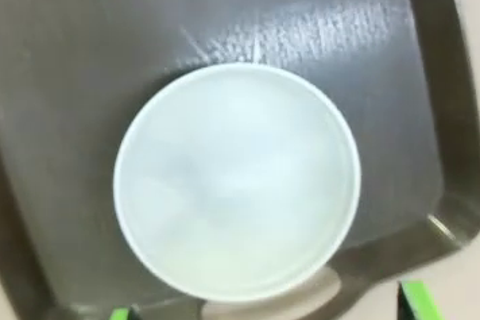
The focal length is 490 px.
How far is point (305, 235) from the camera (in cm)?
24.5
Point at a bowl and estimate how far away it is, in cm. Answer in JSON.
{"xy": [239, 181], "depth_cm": 26.3}
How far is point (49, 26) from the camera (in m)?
0.24
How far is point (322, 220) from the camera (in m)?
0.24
